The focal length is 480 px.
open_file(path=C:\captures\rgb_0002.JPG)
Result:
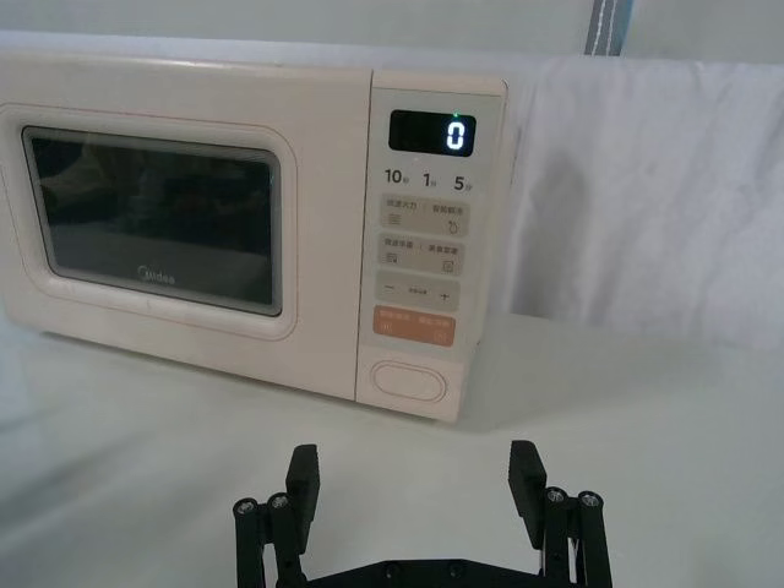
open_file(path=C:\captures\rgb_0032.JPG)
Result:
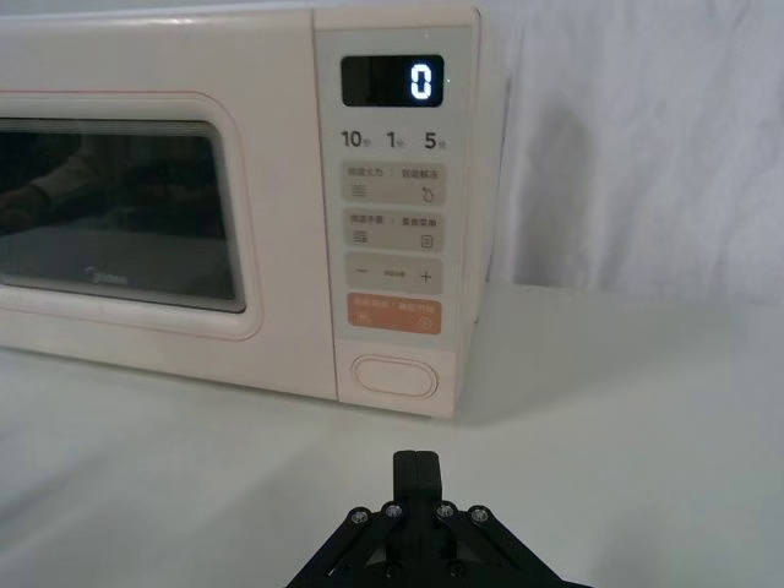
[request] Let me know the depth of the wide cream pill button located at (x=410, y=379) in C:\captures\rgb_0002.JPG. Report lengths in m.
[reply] 0.358m
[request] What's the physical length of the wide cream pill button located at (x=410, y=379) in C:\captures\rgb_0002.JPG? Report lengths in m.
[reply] 0.057m
